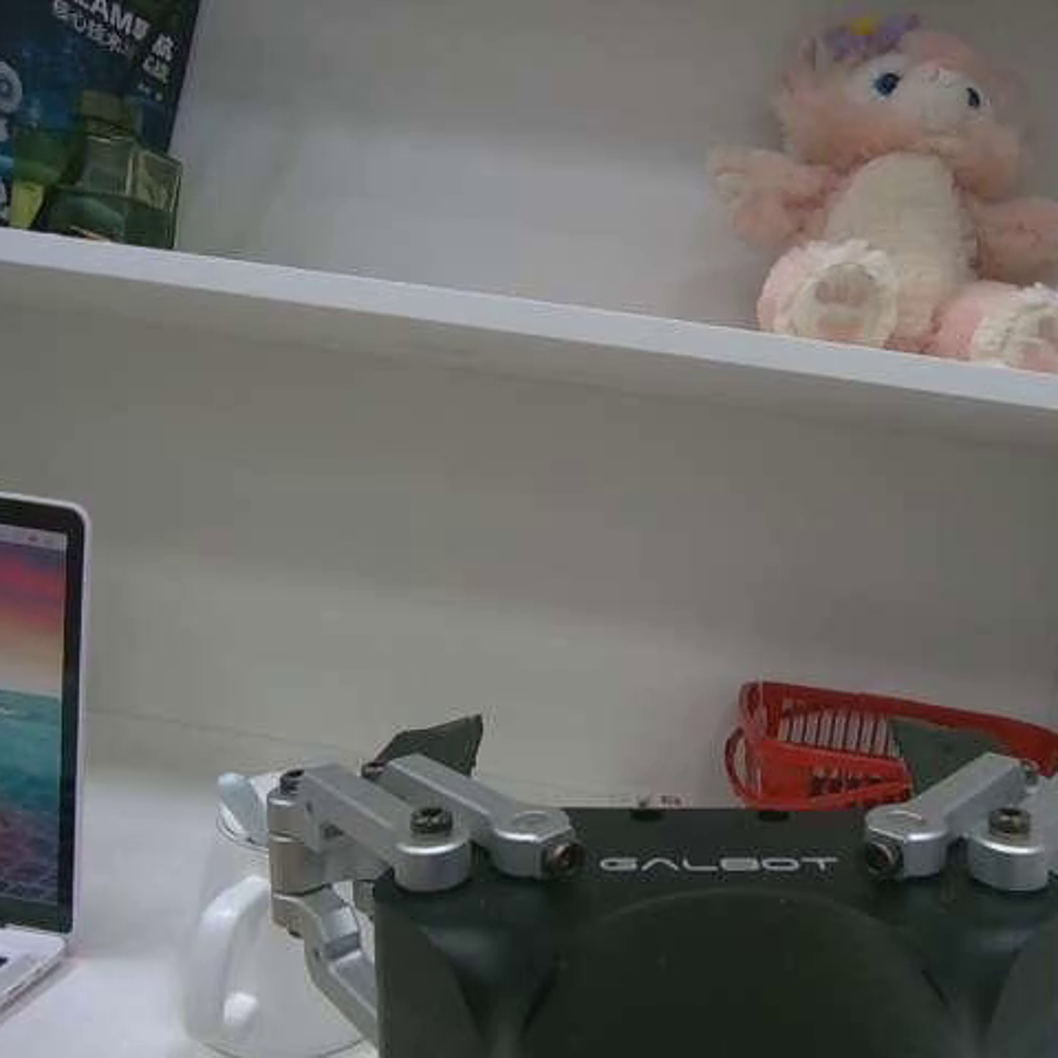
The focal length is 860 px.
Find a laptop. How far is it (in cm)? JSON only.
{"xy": [18, 545], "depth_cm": 36.9}
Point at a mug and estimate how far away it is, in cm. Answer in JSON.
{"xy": [256, 1003], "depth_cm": 34.8}
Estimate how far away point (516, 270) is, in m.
0.685
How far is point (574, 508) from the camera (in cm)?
69.6
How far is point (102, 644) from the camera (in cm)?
72.2
